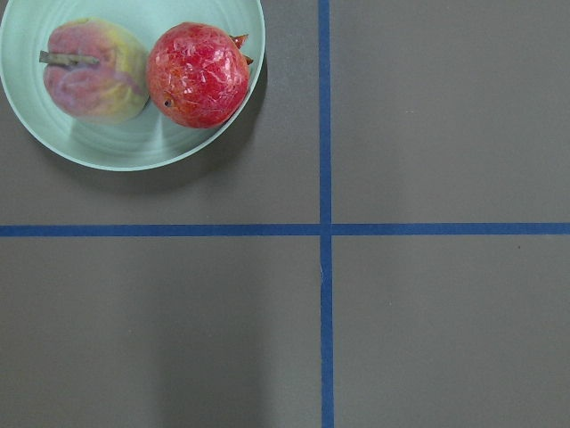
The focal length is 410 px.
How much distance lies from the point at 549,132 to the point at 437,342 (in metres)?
0.209

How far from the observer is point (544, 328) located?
347mm

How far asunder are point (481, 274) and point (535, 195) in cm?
8.4

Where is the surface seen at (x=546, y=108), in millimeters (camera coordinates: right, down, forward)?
(231, -92, 362)

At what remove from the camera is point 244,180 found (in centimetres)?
36.1

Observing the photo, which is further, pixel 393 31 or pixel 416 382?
pixel 393 31

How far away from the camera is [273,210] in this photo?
1.178ft

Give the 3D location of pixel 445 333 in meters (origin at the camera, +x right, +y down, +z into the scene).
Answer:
(0.136, 0.103, 0.348)

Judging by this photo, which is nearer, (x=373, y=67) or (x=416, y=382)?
(x=416, y=382)

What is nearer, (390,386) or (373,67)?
(390,386)

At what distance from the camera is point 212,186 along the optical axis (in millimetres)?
361

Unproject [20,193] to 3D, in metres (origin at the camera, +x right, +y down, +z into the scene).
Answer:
(-0.235, -0.017, 0.364)

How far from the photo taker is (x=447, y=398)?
343mm

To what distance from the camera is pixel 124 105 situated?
308mm

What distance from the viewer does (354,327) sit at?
1.146 ft

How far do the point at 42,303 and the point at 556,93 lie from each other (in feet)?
1.599

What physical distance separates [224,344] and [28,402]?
6.87 inches

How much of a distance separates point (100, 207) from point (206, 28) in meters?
0.180

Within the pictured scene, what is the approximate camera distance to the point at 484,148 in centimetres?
36.0

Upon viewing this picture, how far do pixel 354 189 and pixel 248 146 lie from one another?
0.330 feet

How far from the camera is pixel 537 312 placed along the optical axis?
34.8 cm
